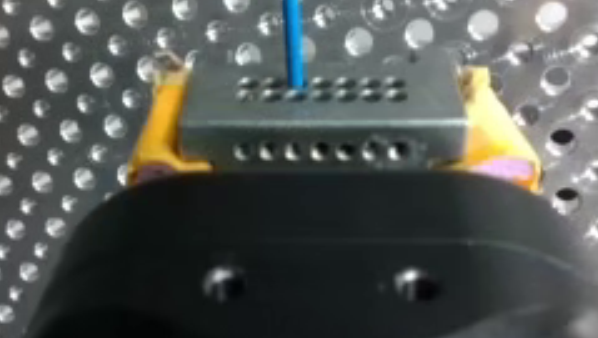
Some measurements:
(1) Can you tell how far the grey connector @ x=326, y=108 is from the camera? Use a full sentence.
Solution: The camera is separated from the grey connector @ x=326, y=108 by 112 millimetres.
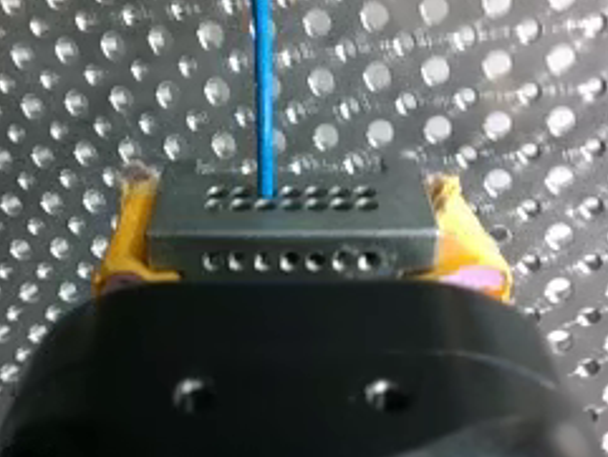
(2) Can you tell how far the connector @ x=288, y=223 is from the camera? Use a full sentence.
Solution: The camera is separated from the connector @ x=288, y=223 by 114 millimetres.
